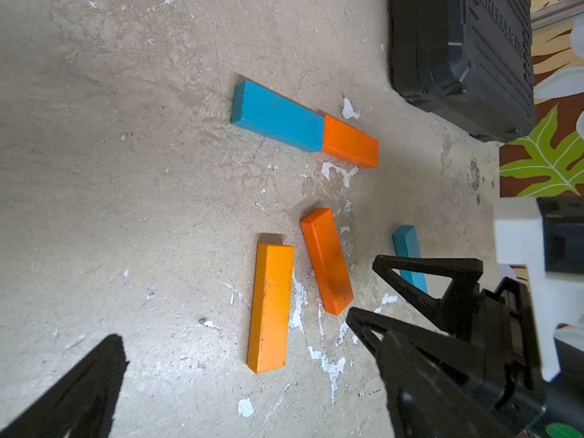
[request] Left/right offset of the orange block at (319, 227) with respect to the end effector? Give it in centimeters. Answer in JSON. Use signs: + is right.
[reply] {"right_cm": 5.6}
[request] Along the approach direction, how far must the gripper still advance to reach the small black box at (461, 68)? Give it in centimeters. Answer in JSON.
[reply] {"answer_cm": 26.7}
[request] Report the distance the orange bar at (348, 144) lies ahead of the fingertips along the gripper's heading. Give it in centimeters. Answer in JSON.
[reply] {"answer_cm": 20.6}
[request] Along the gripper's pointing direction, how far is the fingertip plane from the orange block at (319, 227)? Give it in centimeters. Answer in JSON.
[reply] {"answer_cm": 14.8}
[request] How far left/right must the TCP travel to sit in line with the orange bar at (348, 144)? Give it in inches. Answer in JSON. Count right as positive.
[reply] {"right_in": 3.6}
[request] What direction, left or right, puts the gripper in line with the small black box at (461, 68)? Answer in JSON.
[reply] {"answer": "right"}
